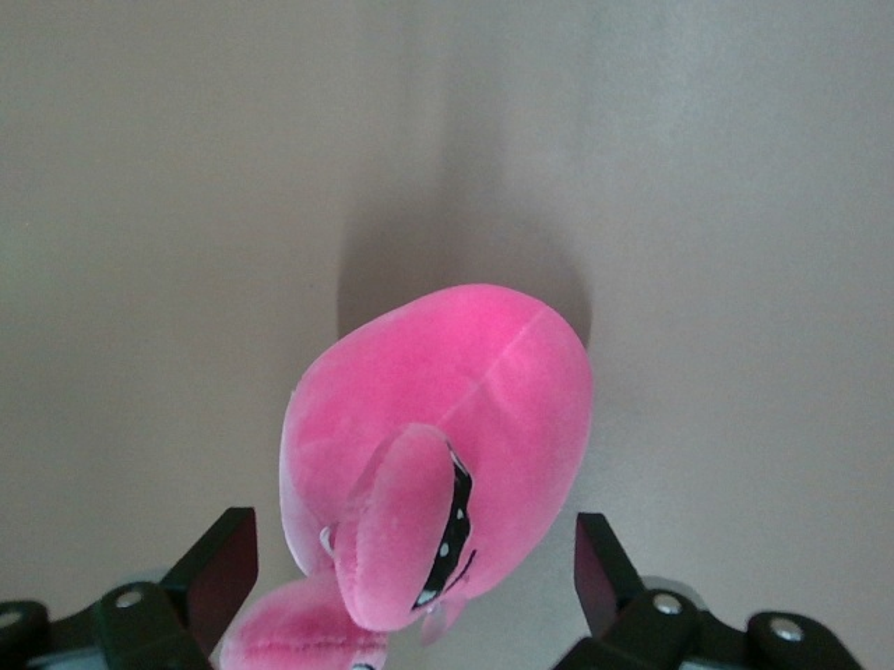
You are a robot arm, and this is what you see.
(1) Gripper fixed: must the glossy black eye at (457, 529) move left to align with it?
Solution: Yes
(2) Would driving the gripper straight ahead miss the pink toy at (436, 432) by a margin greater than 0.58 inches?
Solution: Yes
